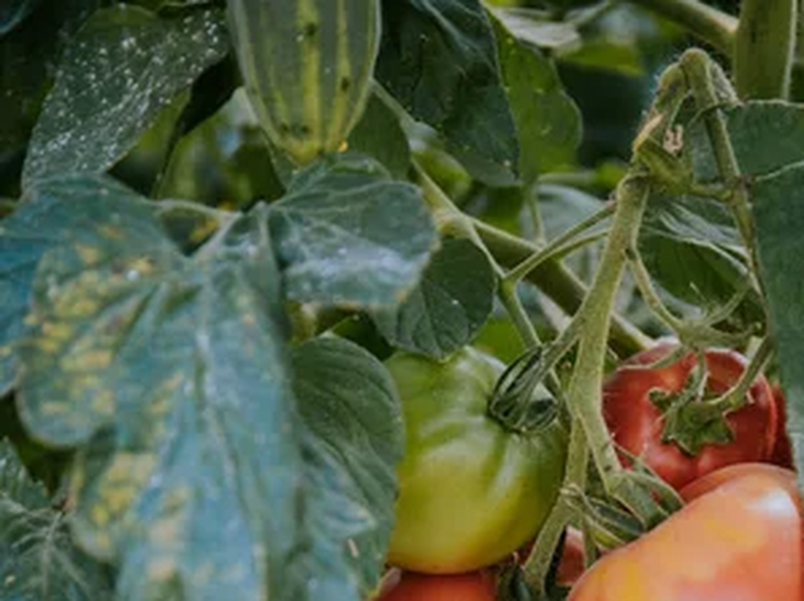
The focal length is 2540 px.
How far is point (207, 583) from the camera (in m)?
0.447
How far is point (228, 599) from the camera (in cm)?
44.6
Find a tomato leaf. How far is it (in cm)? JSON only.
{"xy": [177, 475], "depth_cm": 45.4}
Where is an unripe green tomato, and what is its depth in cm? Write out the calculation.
Pixel: (466, 469)
Opposite edges: (453, 358), (477, 569)
Size in the image = √((477 − 453)² + (569 − 358)²) = 212 px
True size ≈ 4.7 cm
Distance from the camera = focal length × true size / size in the image = 2540 × 4.7 / 212 = 56.3 cm
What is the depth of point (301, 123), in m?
0.524
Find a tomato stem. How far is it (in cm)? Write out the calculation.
Pixel: (599, 326)
Opposite edges: (580, 477), (632, 171)
Size in the image = √((632 − 580)² + (477 − 171)²) = 310 px
True size ≈ 6.6 cm
Distance from the camera = focal length × true size / size in the image = 2540 × 6.6 / 310 = 54.1 cm
